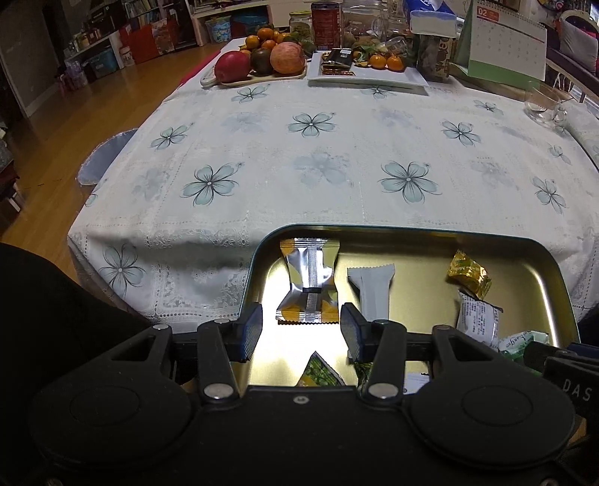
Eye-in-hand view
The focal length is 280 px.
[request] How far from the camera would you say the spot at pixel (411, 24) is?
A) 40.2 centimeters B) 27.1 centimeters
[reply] A) 40.2 centimeters
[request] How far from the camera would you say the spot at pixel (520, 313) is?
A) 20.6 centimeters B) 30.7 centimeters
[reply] A) 20.6 centimeters
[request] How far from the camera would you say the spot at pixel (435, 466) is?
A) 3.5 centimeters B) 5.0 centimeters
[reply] A) 3.5 centimeters
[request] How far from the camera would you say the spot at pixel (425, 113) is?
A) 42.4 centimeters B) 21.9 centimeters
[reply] A) 42.4 centimeters
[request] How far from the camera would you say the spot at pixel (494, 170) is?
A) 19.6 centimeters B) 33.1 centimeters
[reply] B) 33.1 centimeters
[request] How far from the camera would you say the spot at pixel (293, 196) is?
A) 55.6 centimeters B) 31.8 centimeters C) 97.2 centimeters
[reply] B) 31.8 centimeters
